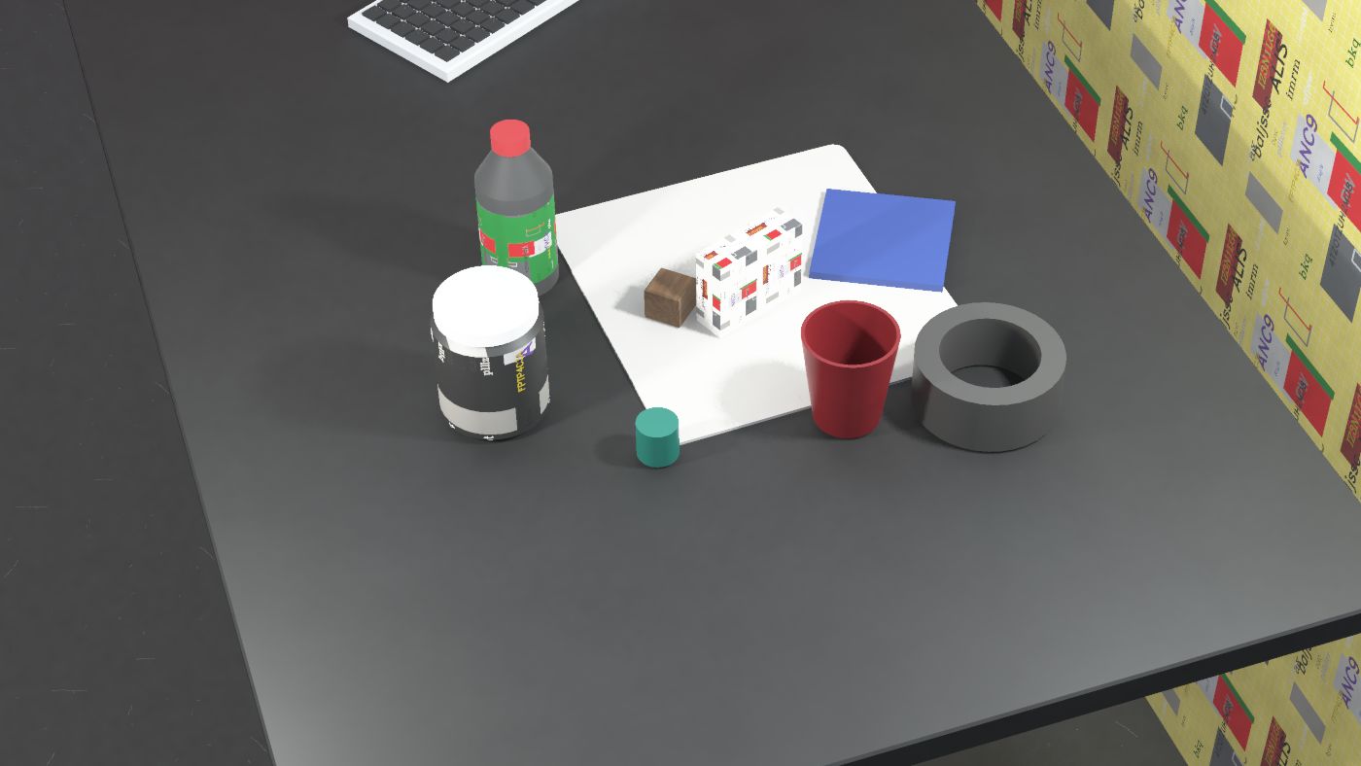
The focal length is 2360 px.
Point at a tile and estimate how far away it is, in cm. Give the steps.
Location: (883, 240)
Edge pixels: (818, 233), (948, 246)
Size in pixels = √((948 − 818)² + (246 − 233)²) = 131 px
Actual size ≈ 10.6 cm
Depth = focal length × actual size ÷ size in pixels = 2360 × 10.6 ÷ 131 = 191.0 cm
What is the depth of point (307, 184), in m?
1.992
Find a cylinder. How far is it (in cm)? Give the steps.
Location: (657, 436)
Edge pixels: (657, 407), (657, 467)
Size in pixels = 467 − 407 = 60 px
Actual size ≈ 4.4 cm
Depth = focal length × actual size ÷ size in pixels = 2360 × 4.4 ÷ 60 = 173.1 cm
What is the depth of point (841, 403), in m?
1.729
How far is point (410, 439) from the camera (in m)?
1.769
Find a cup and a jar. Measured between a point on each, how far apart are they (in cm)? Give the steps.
Cup: pixel (849, 365), depth ≈ 169.7 cm
Jar: pixel (490, 353), depth ≈ 170.1 cm
Difference across the image ≈ 25.9 cm
Depth difference = 170.1 − 169.7 = 0.4 cm
Straight-line distance = √(difference across the image² + depth difference²) = √(25.9² + 0.4²) = 25.9 cm
